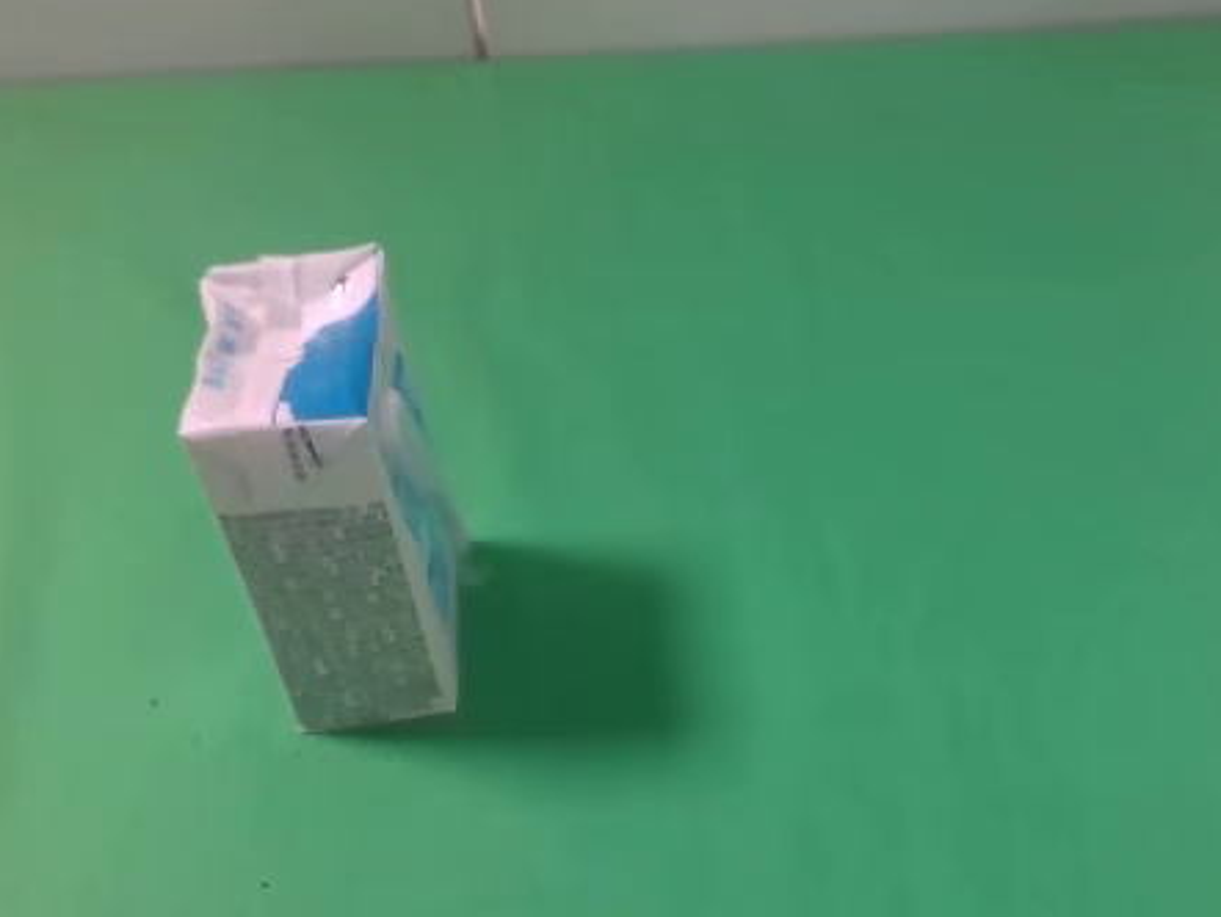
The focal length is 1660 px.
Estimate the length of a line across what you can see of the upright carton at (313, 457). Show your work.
Physical size ~ 12.1 cm
Endpoints: (257, 260), (390, 722)
Size in the image = sqrt((390 - 257)**2 + (722 - 260)**2) = 481 px
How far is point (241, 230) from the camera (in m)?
0.588
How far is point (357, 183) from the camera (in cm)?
60.5
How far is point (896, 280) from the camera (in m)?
0.559
